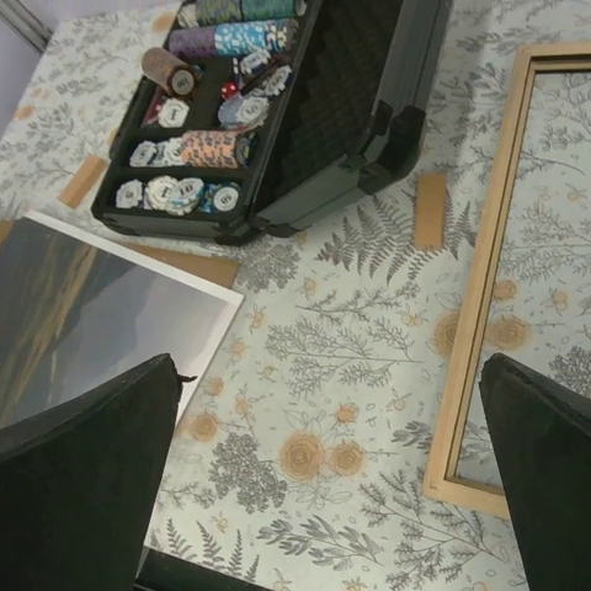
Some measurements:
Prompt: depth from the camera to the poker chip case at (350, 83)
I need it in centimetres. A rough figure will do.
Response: 48

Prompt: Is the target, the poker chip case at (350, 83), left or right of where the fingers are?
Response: right

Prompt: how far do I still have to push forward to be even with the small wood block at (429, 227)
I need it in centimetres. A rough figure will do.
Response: 29

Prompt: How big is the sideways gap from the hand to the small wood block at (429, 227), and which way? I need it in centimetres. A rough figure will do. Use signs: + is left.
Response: -9

